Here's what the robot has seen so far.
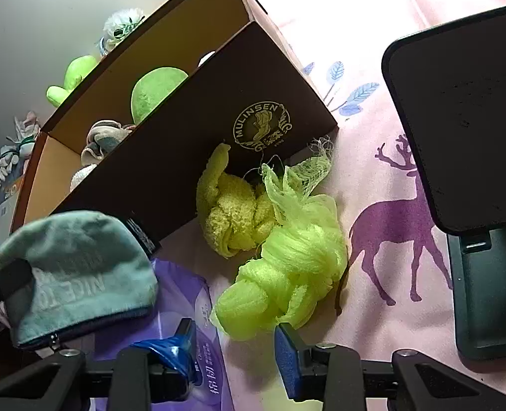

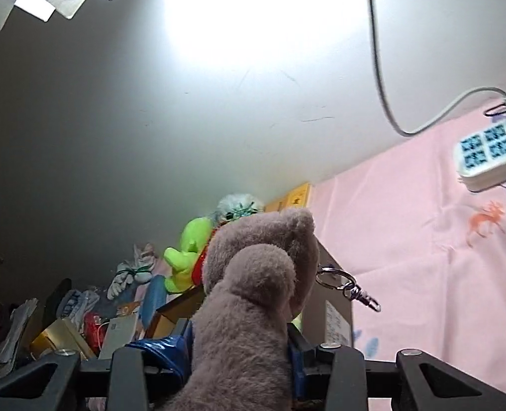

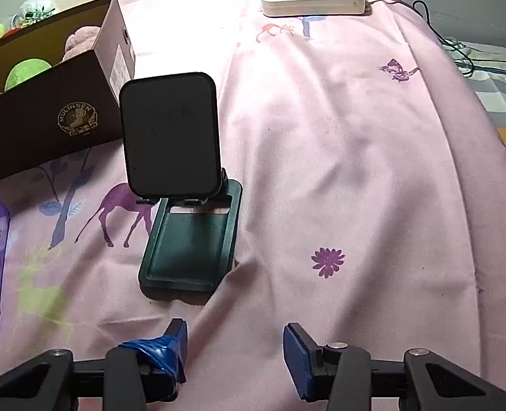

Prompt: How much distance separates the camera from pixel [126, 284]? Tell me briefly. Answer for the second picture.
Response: Approximately 44.9 inches.

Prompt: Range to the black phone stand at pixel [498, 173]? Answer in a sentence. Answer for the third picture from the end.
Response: It's roughly 4.8 inches from the lens.

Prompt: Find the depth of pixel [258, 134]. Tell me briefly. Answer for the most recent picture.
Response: 14.3 inches.

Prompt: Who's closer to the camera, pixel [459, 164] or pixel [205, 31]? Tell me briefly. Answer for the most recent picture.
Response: Should be pixel [459, 164].

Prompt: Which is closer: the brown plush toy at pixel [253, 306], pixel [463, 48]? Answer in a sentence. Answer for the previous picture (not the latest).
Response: I'd say the brown plush toy at pixel [253, 306].

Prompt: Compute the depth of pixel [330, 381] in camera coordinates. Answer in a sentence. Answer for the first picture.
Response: It's roughly 3.0 inches from the lens.

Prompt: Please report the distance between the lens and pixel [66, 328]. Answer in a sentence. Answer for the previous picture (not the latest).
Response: It's about 39.0 inches away.

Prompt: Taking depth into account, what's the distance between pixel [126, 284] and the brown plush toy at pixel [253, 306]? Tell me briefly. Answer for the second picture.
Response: Looks like 44.4 inches.

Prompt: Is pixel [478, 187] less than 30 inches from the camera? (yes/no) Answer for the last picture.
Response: yes

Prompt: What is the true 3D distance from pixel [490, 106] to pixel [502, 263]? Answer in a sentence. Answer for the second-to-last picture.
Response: The distance is about 13.2 inches.

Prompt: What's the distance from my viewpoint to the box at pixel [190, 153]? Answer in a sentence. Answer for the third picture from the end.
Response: The camera is 10.5 inches from the box at pixel [190, 153].

